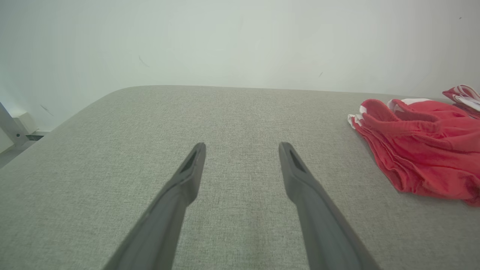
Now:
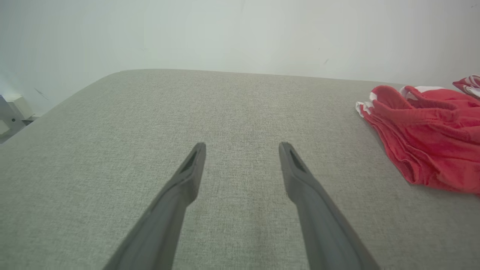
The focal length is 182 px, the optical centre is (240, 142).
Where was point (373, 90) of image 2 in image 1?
[363, 103]
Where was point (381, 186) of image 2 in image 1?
[372, 194]
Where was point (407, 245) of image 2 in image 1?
[397, 250]
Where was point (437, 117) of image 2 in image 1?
[420, 129]
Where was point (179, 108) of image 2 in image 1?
[181, 124]
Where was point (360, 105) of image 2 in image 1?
[352, 118]
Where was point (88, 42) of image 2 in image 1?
[93, 60]
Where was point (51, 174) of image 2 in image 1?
[62, 189]
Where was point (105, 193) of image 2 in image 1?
[114, 206]
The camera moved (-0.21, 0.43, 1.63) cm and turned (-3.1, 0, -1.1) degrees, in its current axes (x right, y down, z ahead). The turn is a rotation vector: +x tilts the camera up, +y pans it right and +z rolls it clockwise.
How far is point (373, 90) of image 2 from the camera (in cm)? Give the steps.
Same point in image 1: (363, 103)
Lens distortion: small
Corrected for the turn = (363, 103) rotated by (3.1, 0, 1.1) degrees = (365, 95)
Shift in x = 365 - 373 = -8 px, too small to triangulate
Depth ≈ 25.3 cm
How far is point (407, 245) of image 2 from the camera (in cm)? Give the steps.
Same point in image 1: (397, 250)
Lens distortion: too large to triangulate
Depth ≈ 14.9 cm
